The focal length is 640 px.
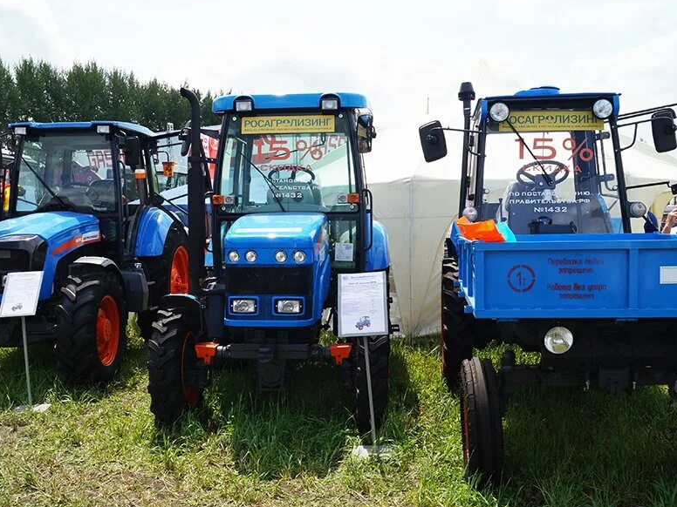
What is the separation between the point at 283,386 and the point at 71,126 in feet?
11.3

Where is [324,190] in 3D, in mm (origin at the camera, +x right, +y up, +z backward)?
(-108, 478, -4820)

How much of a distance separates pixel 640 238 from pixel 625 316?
4.55 feet

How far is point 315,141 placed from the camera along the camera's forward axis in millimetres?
4822

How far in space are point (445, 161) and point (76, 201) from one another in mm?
4121

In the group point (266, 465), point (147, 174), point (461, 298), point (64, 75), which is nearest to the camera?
point (266, 465)

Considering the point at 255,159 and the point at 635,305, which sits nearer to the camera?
the point at 635,305

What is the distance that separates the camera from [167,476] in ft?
12.6

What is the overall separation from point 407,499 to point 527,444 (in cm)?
95

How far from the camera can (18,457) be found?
4.05 m

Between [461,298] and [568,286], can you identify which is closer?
[568,286]

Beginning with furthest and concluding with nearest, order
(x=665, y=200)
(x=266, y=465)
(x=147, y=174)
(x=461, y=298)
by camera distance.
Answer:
(x=665, y=200)
(x=147, y=174)
(x=461, y=298)
(x=266, y=465)

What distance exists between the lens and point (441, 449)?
3996mm

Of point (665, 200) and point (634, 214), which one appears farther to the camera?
point (665, 200)

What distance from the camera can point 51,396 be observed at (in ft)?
16.8

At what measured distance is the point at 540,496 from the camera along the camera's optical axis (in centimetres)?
342

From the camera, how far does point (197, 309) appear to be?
445 centimetres

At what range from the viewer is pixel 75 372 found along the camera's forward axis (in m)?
5.09

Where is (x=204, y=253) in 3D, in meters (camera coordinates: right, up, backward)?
(-0.97, 0.00, -4.65)

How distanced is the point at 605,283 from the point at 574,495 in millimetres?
1184

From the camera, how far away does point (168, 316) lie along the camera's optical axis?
172 inches

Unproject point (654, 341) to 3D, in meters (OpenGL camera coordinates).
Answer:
(1.67, -0.47, -3.33)

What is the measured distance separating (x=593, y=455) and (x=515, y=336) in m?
0.82
